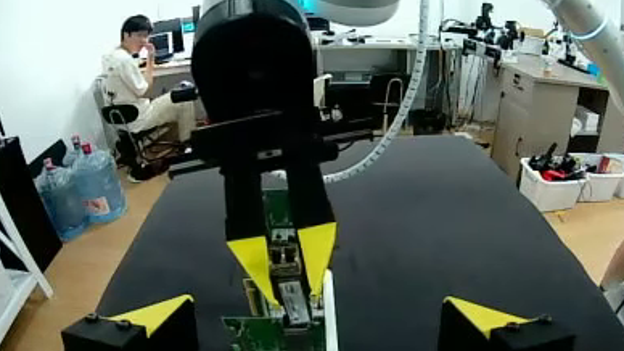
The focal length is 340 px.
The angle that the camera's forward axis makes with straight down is 61°.
